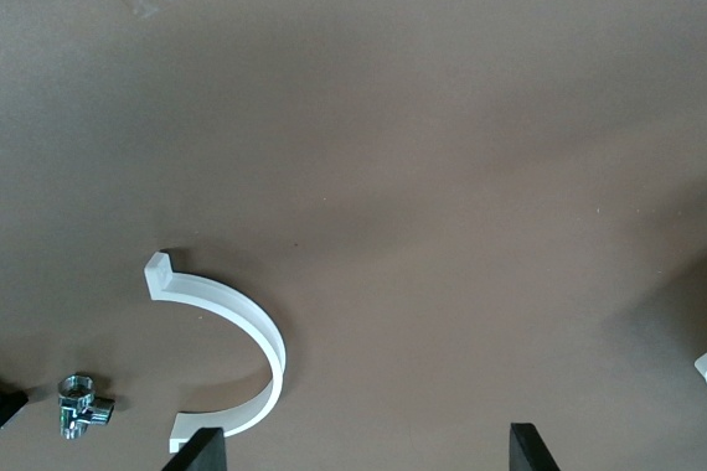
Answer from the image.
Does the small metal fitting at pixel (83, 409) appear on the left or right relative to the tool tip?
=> left
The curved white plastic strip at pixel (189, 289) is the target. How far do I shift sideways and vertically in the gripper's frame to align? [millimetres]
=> left by 138mm, up by 23mm
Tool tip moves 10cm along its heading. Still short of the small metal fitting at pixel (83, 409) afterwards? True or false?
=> true
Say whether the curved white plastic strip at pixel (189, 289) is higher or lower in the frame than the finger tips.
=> higher
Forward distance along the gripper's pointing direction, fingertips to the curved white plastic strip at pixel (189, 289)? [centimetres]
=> roughly 17.3cm
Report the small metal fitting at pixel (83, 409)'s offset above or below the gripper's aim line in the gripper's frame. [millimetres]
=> down by 84mm
